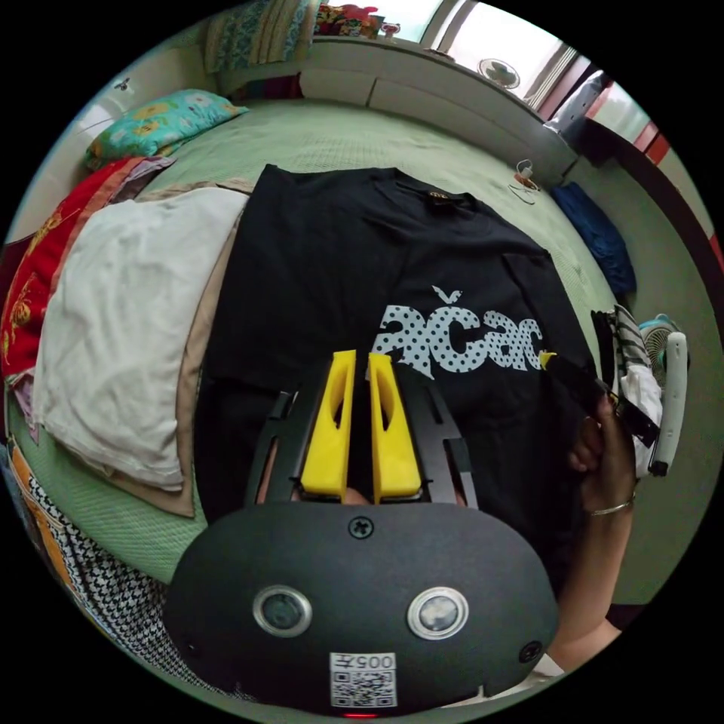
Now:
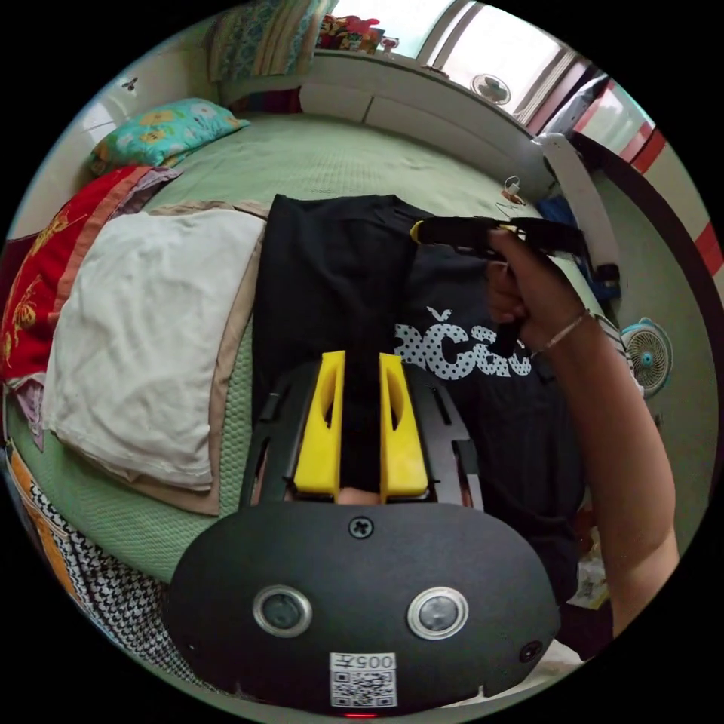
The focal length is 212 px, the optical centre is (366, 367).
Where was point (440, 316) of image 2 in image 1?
[448, 298]
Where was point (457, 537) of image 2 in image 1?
on the gripper
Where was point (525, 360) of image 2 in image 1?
[541, 353]
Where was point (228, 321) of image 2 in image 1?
[199, 304]
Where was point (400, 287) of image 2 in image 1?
[401, 263]
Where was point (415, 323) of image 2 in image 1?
[418, 304]
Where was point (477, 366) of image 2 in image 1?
[489, 357]
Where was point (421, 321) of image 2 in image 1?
[425, 303]
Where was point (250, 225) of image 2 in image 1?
[231, 202]
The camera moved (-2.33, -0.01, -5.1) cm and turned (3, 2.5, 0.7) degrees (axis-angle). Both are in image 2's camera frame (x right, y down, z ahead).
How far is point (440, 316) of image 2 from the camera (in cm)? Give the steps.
Same point in image 1: (448, 298)
Lens distortion: small
Without the rotation = (448, 298) rotated by (-3, -2.5, -0.7) degrees = (436, 310)
Parallax in y = 310 - 316 = -6 px, too small to triangulate
Depth ≈ 37.1 cm
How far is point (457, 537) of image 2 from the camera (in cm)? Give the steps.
Same point in image 1: it moves with the camera, so can't triangulate
Depth ≈ 4.3 cm
